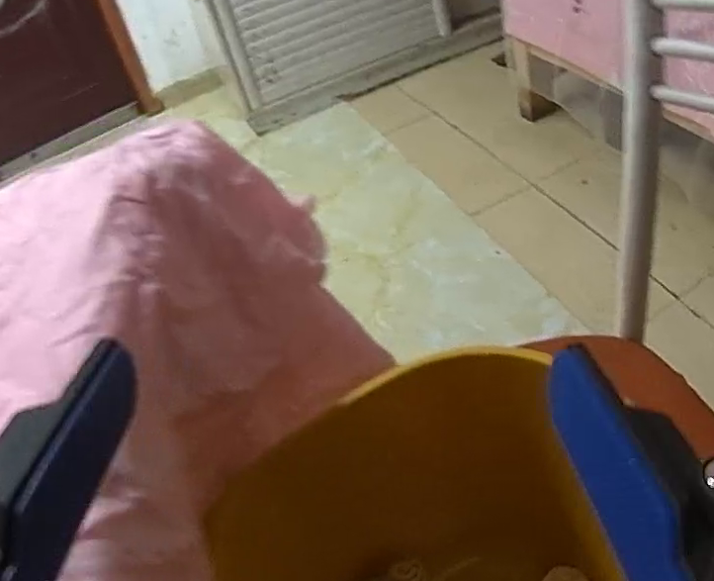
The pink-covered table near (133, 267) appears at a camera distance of 24.8 cm.
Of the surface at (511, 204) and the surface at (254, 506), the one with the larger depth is the surface at (511, 204).
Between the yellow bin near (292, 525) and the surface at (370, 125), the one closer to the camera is the yellow bin near (292, 525).
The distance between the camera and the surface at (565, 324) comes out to 112.4 cm.
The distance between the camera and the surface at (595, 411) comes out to 9.7 cm.
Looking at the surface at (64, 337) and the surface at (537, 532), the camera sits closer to the surface at (64, 337).
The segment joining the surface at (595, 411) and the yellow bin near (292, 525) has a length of 27.4 cm.
